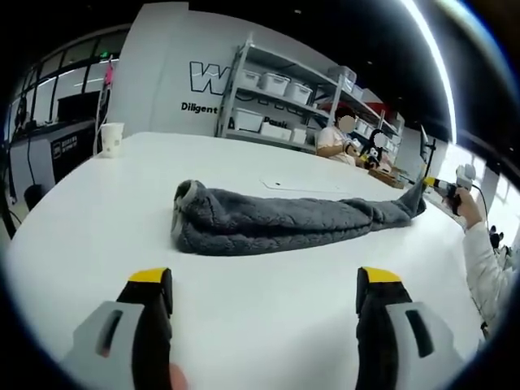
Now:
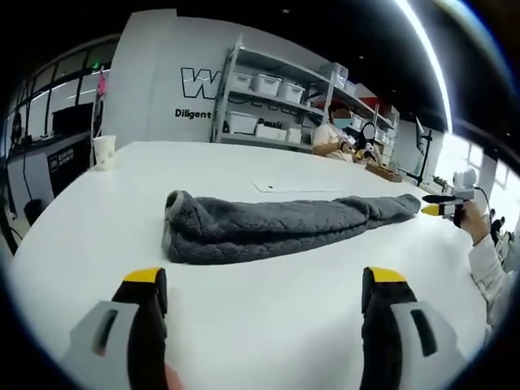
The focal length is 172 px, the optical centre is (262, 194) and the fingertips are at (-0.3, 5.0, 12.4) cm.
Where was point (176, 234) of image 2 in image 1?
[187, 224]
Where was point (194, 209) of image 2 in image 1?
[207, 199]
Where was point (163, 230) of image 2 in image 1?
[172, 220]
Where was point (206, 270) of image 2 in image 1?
[215, 262]
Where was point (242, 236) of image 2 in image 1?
[253, 228]
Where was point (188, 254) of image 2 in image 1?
[199, 245]
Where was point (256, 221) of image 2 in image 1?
[268, 214]
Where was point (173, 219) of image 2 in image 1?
[186, 208]
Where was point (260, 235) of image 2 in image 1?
[270, 229]
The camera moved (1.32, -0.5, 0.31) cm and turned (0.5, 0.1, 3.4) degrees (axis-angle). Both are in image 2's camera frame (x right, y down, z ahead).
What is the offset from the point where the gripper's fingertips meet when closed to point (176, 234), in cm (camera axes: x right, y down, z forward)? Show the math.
Match in image 1: (187, 224)
Lens distortion: too large to triangulate
Estimated depth: about 15.1 cm
Right of the camera: about -8.5 cm
Down from the camera: about 4.0 cm
Offset = (right, down, depth) - fingertips = (-8.5, 4.0, 15.1) - (-0.3, 5.0, 12.4) = (-8.2, -1.0, 2.7) cm
Between the fingers? no
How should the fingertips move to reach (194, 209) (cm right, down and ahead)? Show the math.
Match in image 1: (207, 199)
Lens distortion: too large to triangulate
Estimated depth: about 16.2 cm
Right of the camera: about -6.8 cm
Down from the camera: about 1.5 cm
Offset = (right, down, depth) - fingertips = (-6.8, 1.5, 16.2) - (-0.3, 5.0, 12.4) = (-6.5, -3.5, 3.8) cm
Between the fingers? no
